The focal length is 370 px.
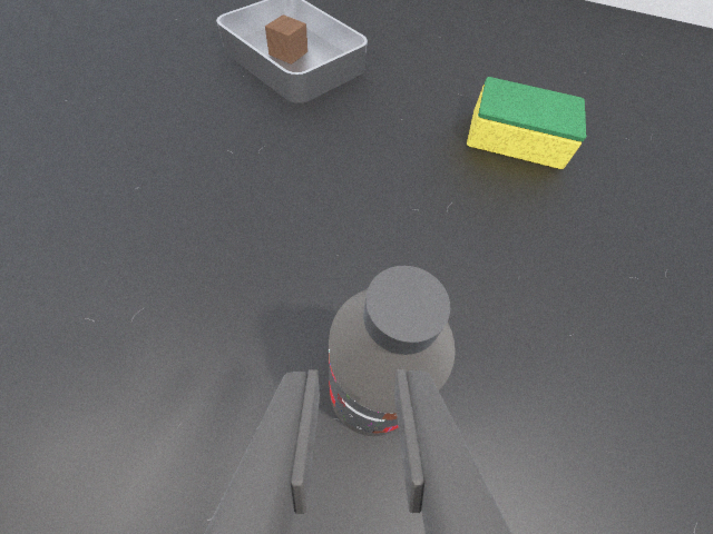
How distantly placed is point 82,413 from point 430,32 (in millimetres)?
549

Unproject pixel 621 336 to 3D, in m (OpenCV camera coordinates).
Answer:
(0.196, 0.052, 0.272)

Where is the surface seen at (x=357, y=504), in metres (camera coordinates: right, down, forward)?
(0.000, 0.134, 0.207)

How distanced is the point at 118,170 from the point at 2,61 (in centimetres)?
23.4

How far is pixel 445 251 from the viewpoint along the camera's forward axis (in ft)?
0.992

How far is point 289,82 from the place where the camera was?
375 mm

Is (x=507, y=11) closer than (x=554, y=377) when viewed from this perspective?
No

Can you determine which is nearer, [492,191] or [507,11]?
[492,191]

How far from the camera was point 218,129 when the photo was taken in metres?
0.364

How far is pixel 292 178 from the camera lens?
1.100 ft

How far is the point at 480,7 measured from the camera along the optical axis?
0.535 metres

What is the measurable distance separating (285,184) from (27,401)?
0.770ft

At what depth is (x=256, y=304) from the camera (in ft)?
0.879

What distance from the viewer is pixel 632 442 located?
0.766 feet

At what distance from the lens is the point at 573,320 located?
0.906 feet

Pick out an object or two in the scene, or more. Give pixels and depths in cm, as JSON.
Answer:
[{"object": "block", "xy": [286, 39], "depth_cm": 40.2}, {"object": "tray", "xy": [319, 48], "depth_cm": 44.6}, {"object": "sponge", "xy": [527, 122], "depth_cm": 33.4}, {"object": "bottle", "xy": [390, 345], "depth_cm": 12.8}]

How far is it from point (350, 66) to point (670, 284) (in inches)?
14.55
